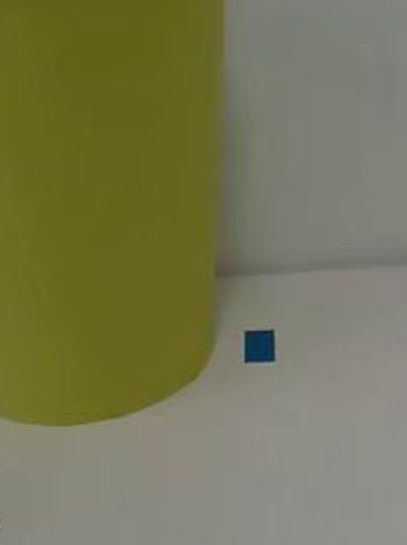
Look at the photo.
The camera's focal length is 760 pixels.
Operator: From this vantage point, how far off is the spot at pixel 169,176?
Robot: 368 mm
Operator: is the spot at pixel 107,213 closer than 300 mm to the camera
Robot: nope
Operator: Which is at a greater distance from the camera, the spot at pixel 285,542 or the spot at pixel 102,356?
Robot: the spot at pixel 102,356
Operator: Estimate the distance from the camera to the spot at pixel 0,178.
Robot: 340 mm
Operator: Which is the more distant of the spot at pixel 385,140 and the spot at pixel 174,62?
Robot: the spot at pixel 385,140
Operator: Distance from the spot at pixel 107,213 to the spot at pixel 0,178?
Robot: 49 mm
